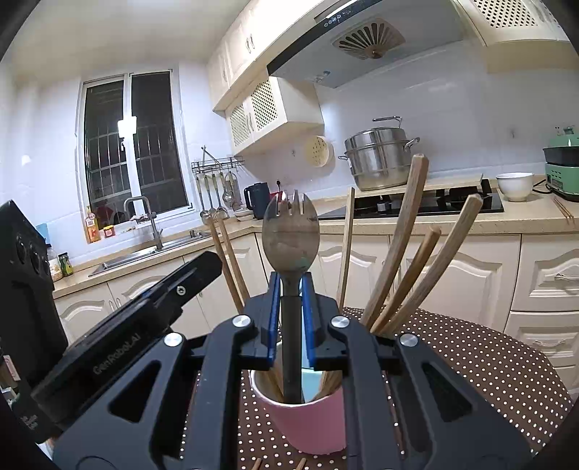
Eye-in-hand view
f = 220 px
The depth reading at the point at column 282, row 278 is 0.131 metres.
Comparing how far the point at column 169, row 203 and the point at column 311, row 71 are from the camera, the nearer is the point at column 311, row 71.
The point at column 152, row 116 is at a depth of 1.458 metres.
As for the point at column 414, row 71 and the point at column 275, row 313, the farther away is the point at column 414, row 71.
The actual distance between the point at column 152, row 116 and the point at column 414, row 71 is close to 1.905 metres.
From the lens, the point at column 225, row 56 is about 1.314 metres away.
